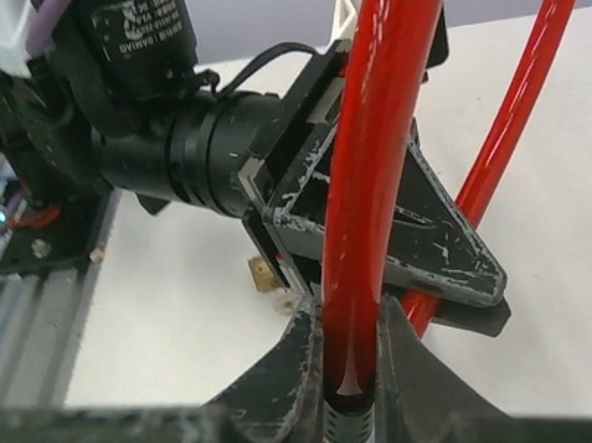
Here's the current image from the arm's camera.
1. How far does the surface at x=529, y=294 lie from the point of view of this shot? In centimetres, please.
Approximately 35.3cm
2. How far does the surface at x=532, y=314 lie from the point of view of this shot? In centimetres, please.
Approximately 34.1cm
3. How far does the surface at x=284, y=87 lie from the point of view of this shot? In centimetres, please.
Approximately 63.1cm
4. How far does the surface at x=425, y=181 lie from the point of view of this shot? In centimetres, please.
Approximately 20.9cm
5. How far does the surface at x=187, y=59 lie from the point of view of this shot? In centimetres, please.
Approximately 26.6cm
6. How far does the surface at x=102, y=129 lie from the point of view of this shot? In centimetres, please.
Approximately 27.7cm
